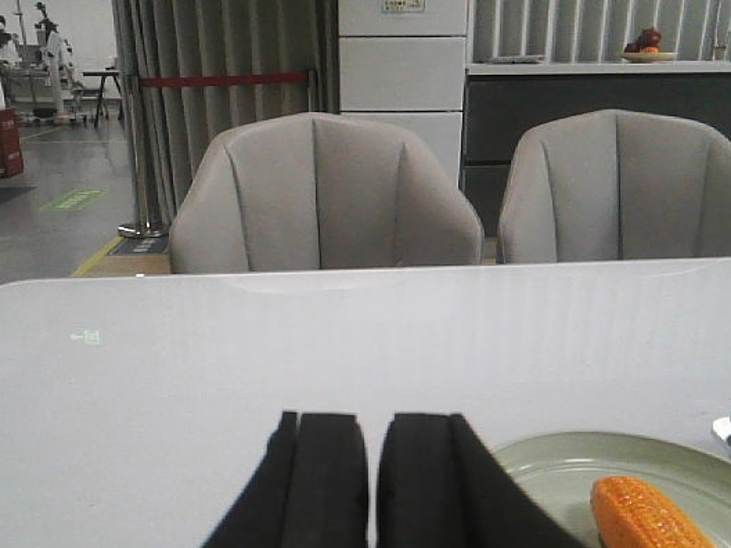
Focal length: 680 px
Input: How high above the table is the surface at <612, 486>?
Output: approx. 0.042 m
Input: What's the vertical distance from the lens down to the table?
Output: approx. 0.267 m
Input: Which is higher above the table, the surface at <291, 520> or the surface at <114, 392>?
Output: the surface at <291, 520>
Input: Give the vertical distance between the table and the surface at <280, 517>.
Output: approx. 0.213 m
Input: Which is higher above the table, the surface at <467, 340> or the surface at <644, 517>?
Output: the surface at <644, 517>
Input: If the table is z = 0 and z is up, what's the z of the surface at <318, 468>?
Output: approx. 0.212 m
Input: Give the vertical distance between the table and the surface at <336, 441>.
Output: approx. 0.212 m
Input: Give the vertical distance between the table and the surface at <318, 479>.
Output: approx. 0.212 m
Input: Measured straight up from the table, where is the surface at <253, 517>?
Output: approx. 0.213 m
